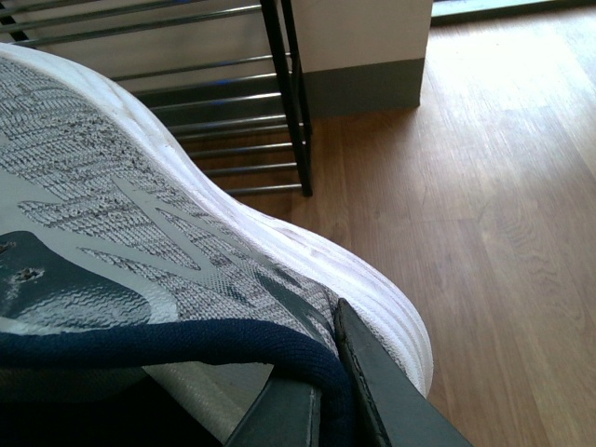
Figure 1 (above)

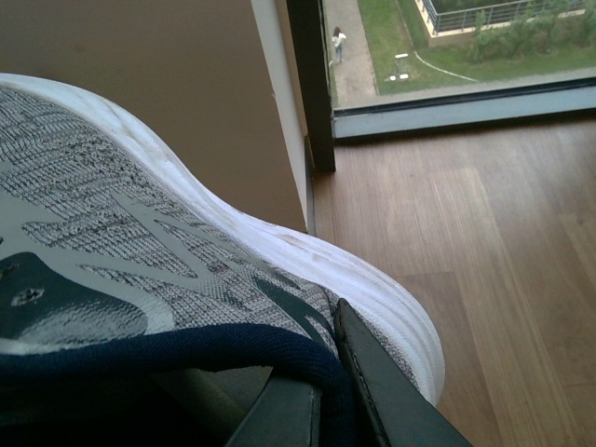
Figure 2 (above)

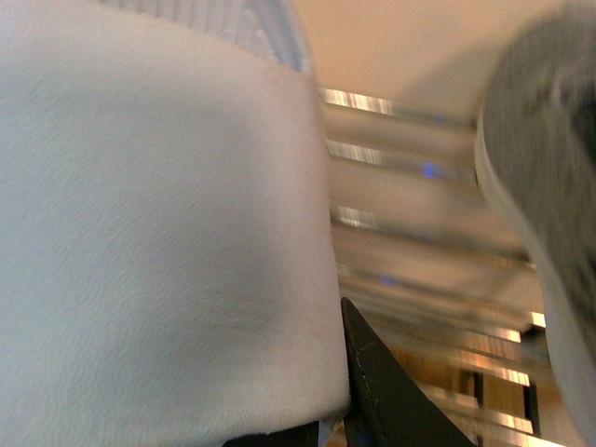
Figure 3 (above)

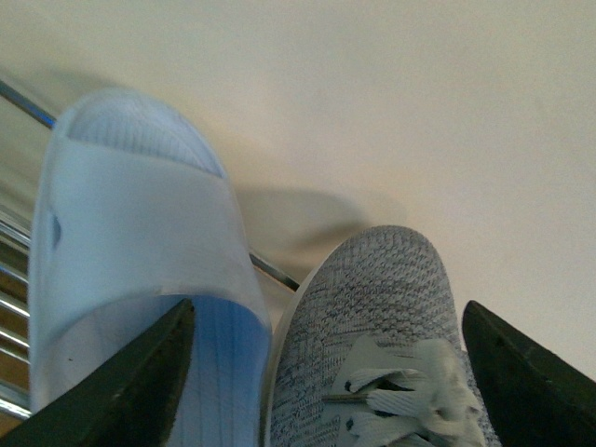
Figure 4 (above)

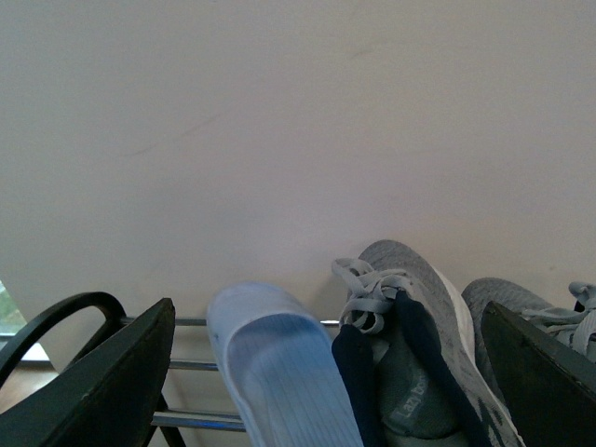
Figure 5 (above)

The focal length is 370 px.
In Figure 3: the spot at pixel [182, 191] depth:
6.7 centimetres
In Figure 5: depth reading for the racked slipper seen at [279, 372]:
30.8 centimetres
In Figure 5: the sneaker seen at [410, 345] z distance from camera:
17.8 centimetres
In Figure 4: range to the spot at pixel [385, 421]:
11.2 centimetres
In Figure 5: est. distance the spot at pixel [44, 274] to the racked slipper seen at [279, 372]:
34.9 centimetres
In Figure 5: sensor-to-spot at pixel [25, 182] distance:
40.8 centimetres
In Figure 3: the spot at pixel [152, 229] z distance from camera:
6.3 centimetres
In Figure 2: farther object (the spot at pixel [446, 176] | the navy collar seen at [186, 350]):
the spot at pixel [446, 176]
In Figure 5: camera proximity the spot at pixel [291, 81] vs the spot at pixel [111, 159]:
the spot at pixel [291, 81]
